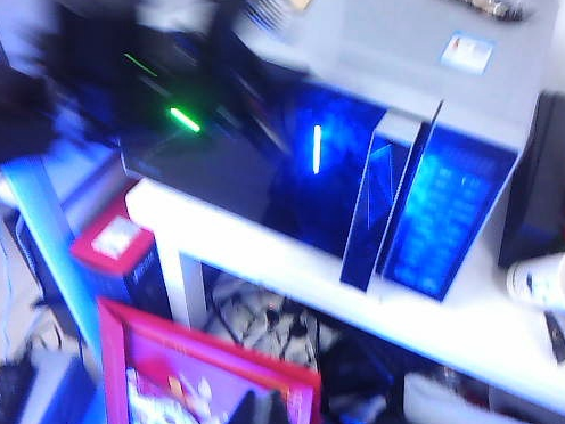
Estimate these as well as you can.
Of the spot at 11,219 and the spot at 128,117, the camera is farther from the spot at 11,219.
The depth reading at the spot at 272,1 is thirty-four centimetres.
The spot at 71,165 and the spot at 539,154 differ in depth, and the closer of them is the spot at 539,154.
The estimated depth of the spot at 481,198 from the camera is forty-eight centimetres.
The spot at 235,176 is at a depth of sixty-two centimetres.
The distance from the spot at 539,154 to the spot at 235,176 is forty-two centimetres.
